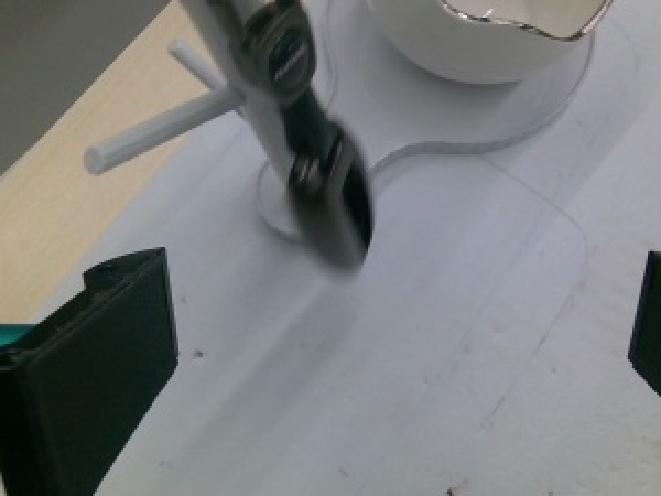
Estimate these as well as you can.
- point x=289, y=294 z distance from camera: 27.5 cm
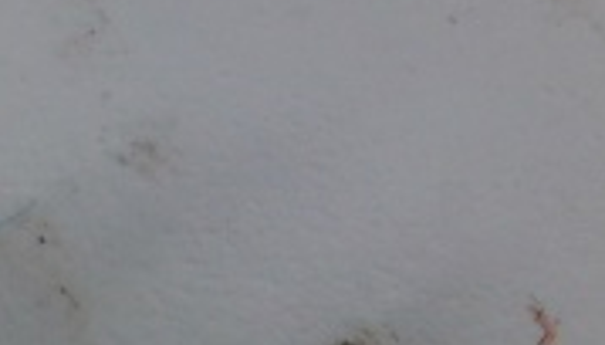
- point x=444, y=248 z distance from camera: 19.0 cm
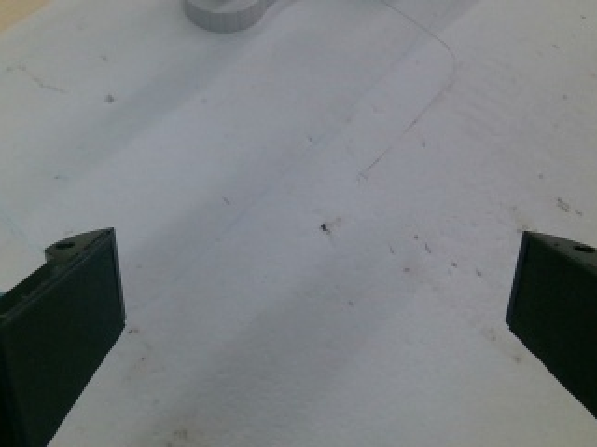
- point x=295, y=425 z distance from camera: 18.8 cm
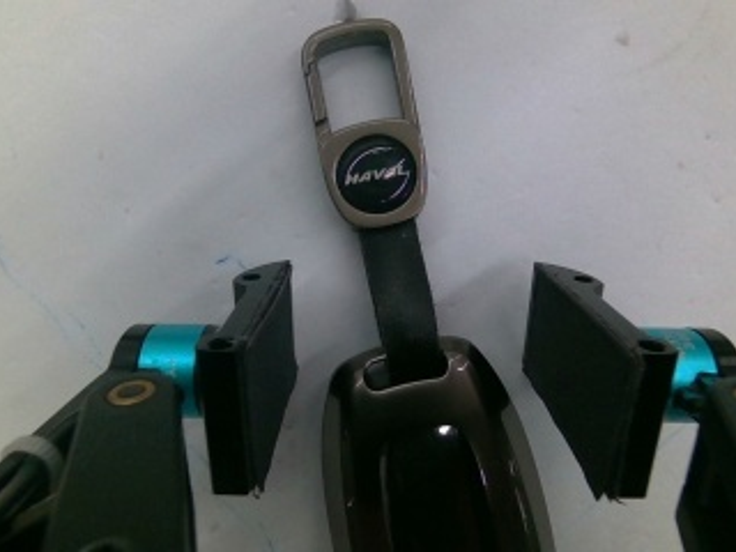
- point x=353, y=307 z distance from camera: 10.7 cm
